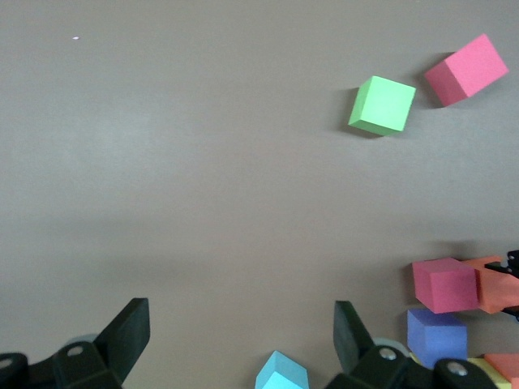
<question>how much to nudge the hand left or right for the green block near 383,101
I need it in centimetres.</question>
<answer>Right: 17 cm.</answer>
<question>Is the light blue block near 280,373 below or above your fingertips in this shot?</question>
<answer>Below.</answer>
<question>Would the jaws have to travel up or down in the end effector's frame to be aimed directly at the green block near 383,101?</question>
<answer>Up.</answer>
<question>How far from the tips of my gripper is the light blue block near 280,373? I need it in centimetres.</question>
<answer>36 cm.</answer>
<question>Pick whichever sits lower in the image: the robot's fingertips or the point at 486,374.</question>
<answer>The point at 486,374.</answer>
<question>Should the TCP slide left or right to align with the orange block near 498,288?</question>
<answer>Right.</answer>
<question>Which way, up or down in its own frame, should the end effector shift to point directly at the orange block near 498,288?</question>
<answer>Down.</answer>
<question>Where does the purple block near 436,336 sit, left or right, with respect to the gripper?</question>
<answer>Right.</answer>
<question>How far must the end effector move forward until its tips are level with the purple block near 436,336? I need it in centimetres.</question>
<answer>26 cm.</answer>
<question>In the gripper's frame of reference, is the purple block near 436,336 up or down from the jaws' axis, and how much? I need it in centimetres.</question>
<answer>Down: 16 cm.</answer>
